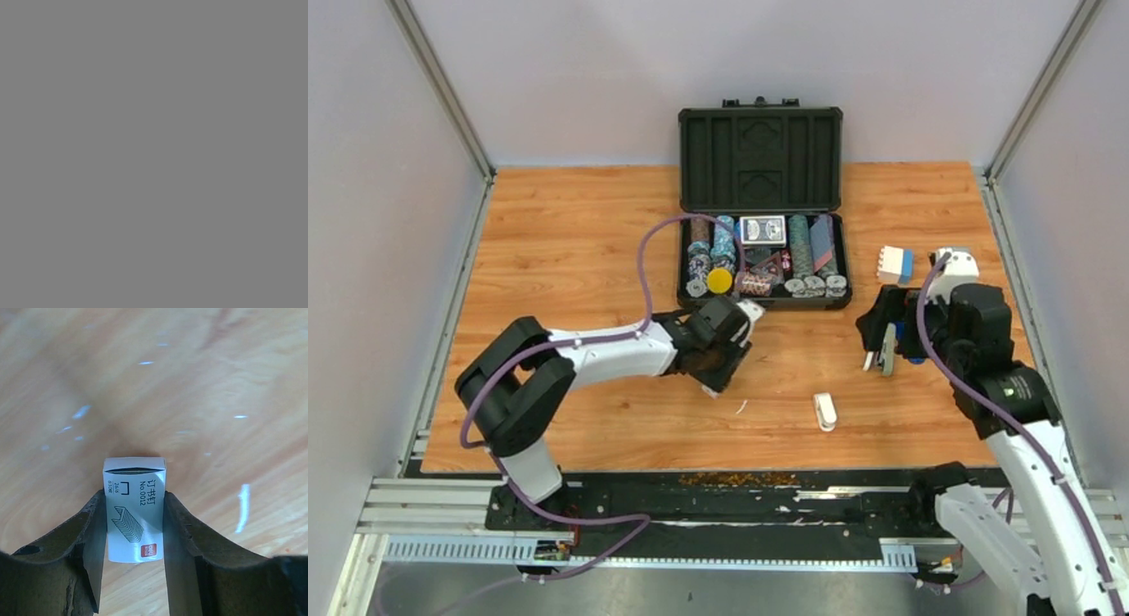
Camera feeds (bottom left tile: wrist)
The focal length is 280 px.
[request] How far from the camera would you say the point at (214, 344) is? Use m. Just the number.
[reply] 0.13
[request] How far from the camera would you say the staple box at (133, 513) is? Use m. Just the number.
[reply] 0.13
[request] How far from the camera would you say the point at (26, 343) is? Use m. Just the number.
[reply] 0.12
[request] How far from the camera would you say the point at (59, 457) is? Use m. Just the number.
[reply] 0.14
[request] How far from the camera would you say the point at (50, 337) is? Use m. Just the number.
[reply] 0.12
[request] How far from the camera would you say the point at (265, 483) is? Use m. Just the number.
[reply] 0.16
